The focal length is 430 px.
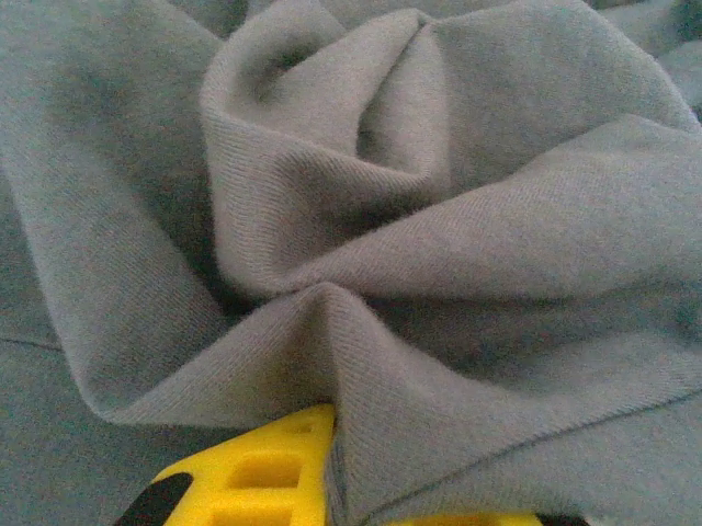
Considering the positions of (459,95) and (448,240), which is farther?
(459,95)

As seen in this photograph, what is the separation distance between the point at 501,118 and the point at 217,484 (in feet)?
0.39

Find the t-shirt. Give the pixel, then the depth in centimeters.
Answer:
[439, 218], 8.1 centimeters

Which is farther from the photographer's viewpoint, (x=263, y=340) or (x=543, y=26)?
(x=543, y=26)

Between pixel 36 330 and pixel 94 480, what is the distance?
0.128 ft

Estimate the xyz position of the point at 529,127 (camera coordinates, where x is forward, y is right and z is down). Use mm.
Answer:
(125, 54, -40)

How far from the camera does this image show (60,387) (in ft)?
0.34

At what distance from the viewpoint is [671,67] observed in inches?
6.63

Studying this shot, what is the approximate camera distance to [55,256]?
0.261 feet

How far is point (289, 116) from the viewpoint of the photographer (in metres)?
0.09

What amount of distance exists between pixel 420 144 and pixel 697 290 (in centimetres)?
6.9

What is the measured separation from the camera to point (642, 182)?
9.0 cm

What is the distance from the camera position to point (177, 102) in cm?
9.6

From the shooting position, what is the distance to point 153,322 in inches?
3.28

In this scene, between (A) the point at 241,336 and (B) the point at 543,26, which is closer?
(A) the point at 241,336

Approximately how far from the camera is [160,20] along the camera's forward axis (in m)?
0.09

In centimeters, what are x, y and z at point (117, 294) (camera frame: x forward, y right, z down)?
(8.2, -4.3, 0.6)

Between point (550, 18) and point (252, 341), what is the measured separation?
0.400ft
